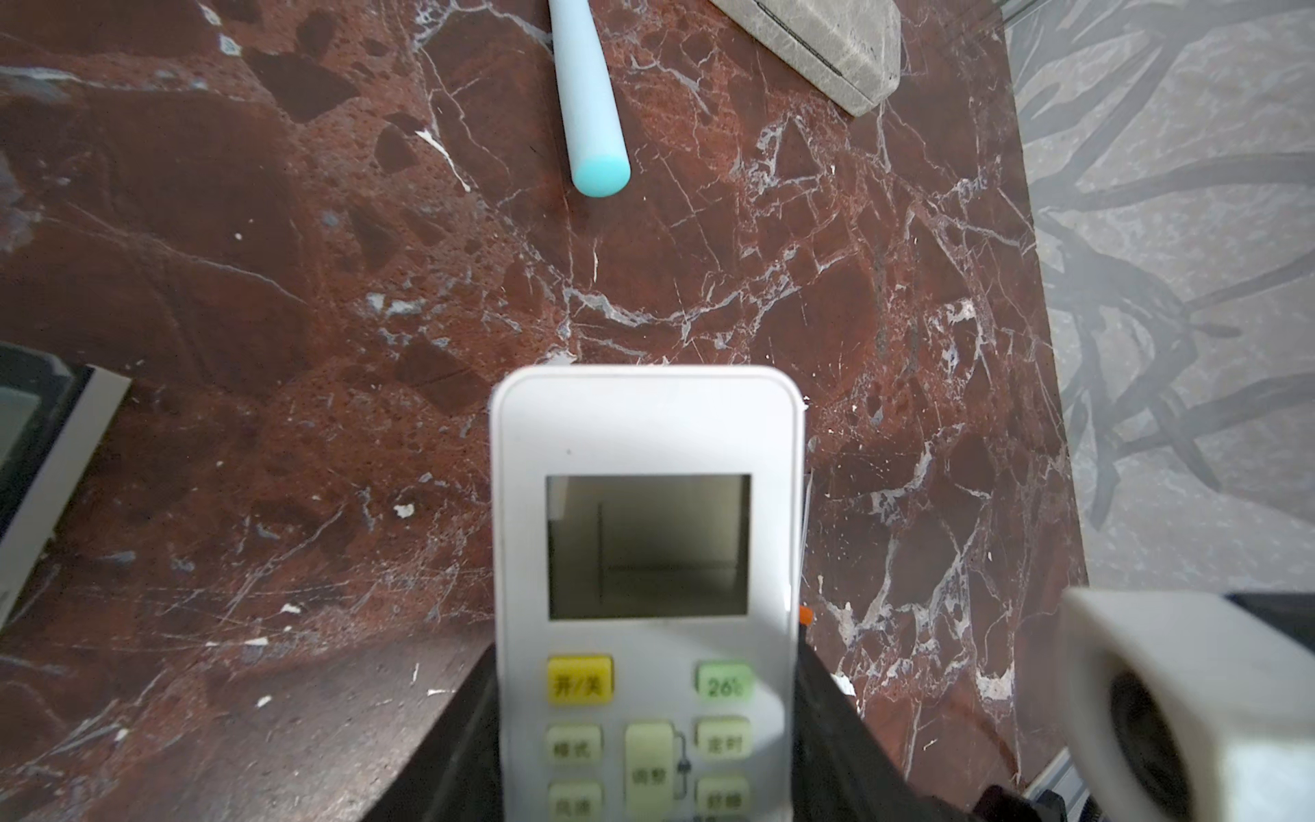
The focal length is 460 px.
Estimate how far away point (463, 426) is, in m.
0.183
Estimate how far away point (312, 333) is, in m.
0.160
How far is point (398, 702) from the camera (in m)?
0.162
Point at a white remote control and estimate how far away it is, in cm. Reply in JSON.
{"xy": [644, 427], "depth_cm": 7.8}
